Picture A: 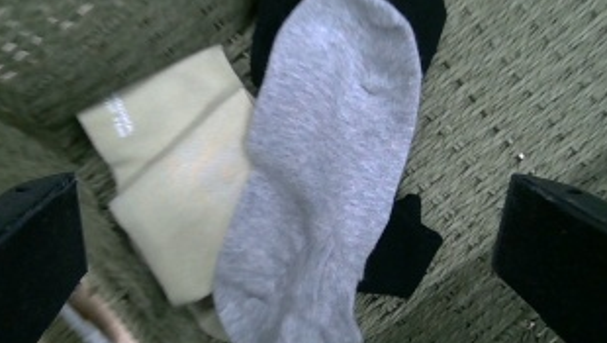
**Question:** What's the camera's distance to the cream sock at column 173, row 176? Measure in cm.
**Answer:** 18.0

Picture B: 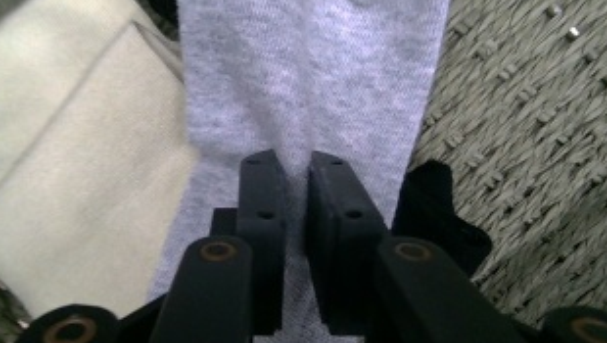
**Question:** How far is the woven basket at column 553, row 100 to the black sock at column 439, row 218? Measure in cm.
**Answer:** 6.4

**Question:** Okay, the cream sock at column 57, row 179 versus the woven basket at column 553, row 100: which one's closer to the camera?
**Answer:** cream sock

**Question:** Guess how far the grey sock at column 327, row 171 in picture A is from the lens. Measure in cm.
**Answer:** 17.4

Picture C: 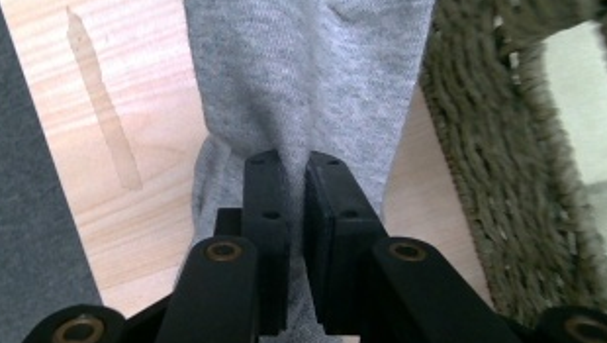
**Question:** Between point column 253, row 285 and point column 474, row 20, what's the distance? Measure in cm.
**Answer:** 11.9

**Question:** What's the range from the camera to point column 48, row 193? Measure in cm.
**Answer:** 80.0

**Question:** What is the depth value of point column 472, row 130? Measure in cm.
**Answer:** 16.9

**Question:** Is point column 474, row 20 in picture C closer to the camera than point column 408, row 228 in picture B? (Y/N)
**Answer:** N

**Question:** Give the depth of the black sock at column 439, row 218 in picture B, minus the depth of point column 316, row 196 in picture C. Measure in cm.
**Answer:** 2.5

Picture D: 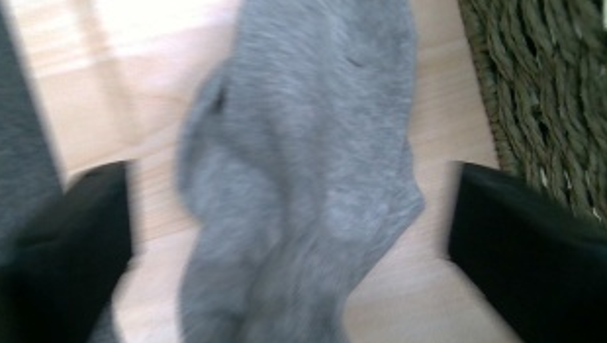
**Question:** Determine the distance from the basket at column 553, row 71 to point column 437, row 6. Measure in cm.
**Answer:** 5.5

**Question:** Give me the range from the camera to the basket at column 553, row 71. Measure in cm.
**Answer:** 13.5

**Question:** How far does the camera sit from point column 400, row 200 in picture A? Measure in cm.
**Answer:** 20.9

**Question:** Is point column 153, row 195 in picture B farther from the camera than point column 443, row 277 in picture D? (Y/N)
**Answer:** N

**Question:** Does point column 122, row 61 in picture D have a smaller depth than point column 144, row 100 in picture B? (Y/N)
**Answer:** N

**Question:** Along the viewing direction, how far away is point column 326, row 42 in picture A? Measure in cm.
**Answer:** 18.6

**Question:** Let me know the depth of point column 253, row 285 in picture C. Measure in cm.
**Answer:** 6.6

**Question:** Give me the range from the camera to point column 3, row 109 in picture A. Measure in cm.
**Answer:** 17.4

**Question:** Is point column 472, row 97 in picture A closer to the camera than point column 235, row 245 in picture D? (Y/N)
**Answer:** N

